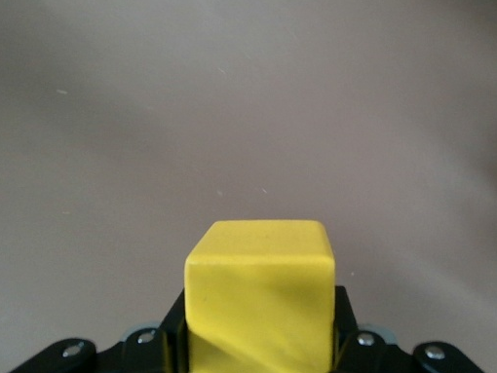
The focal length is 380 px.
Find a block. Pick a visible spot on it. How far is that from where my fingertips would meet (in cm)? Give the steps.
Where the fingertips would meet: pixel (268, 306), depth: about 16.4 cm
Block: pixel (258, 277), depth: about 13.1 cm
Forward = object depth - fingertip depth = 13.1 - 16.4 = -3.3 cm
Right of the fingertips: about -0.1 cm
Down from the fingertips: about -2.2 cm
Straight-line distance = sqrt(forward^2 + right^2 + down^2) = sqrt((-3.3)^2 + (-0.1)^2 + (-2.2)^2) = 4.0 cm
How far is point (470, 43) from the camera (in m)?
0.423
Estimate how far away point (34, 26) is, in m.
0.427
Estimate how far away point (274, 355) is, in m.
0.133
